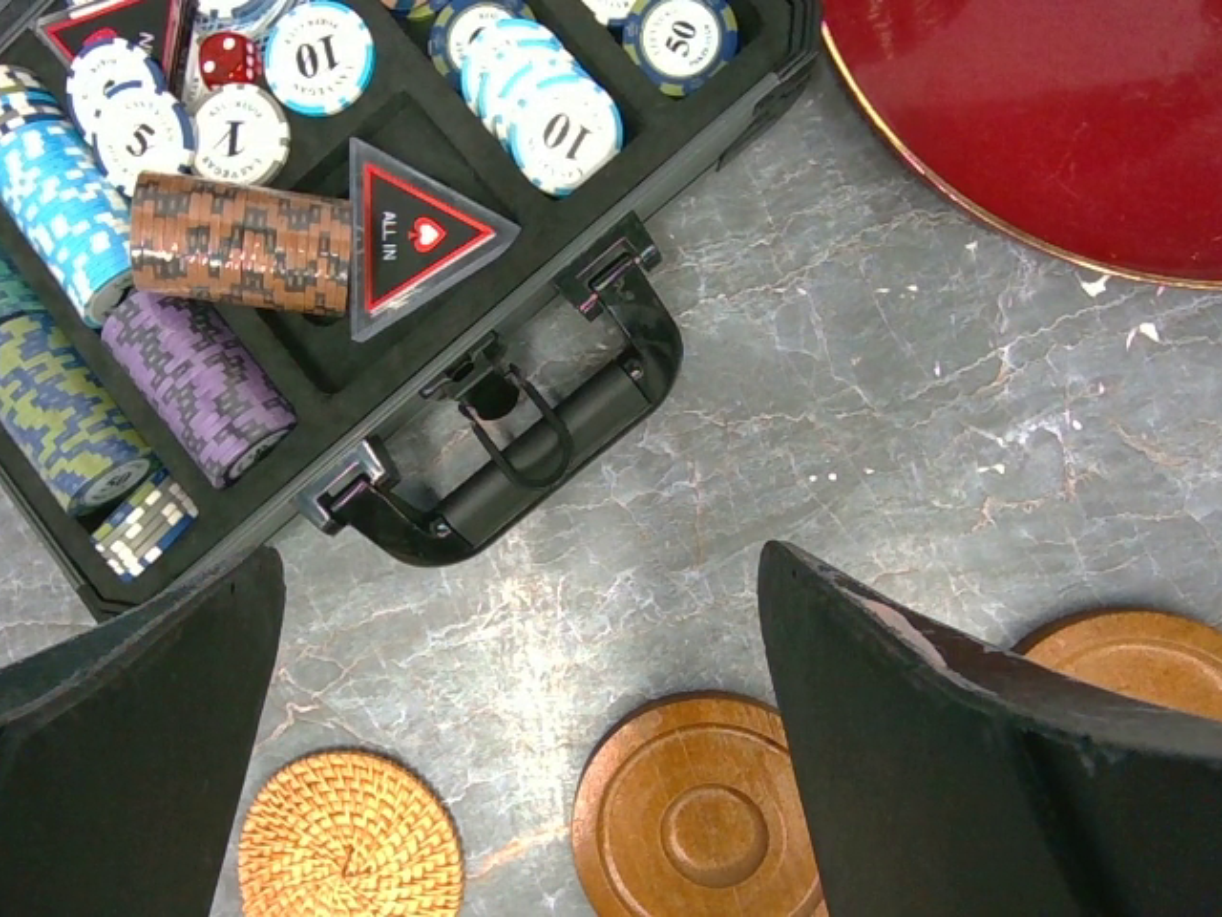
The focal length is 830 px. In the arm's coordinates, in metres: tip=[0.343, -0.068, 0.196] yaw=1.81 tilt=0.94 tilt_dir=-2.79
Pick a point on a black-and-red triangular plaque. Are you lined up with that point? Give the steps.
Black-and-red triangular plaque: pixel (432, 237)
Spot straight below the gripper: (592, 527)
Offset right in the picture ≈ -0.051 m
Offset up in the picture ≈ 0.102 m
Picture right, in the arm's axes = (cos(yaw), sin(yaw)) = (cos(1.81), sin(1.81)) = (-0.237, 0.972)
Picture up, in the arm's axes = (-sin(yaw), cos(yaw)) = (-0.972, -0.237)
Move = offset right × picture right + offset up × picture up = -0.051 × (-0.237, 0.972) + 0.102 × (-0.972, -0.237) = (-0.087, -0.074) m
New position = tip + move = (0.343, -0.068) + (-0.087, -0.074) = (0.256, -0.142) m
Length of the move = √((-0.087)² + (-0.074)²) = 0.114 m
Lined up (within 0.02 m)? 0.114 ≥ 0.02, so no
